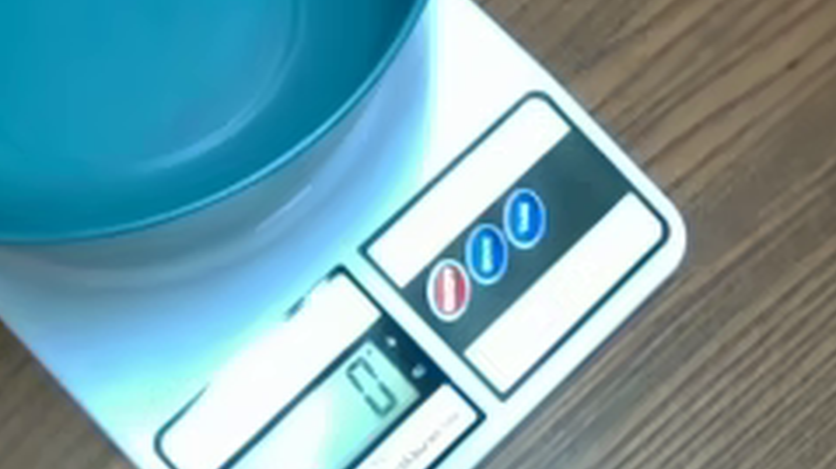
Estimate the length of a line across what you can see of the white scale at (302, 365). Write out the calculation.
Real size: about 15.1 cm
Edge pixels: (116, 441), (526, 54)
Size in the image = sqrt((526 - 116)^2 + (441 - 54)^2) = 564 px
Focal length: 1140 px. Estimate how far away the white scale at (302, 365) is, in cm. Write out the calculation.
Depth = focal length * real size / size in the image = 1140 * 15.1 / 564 = 30.5 cm
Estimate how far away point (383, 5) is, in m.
0.273
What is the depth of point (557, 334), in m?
0.305
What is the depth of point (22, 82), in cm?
28.8
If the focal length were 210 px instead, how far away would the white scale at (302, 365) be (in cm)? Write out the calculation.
Depth = focal length * real size / size in the image = 210 * 15.1 / 564 = 5.6 cm
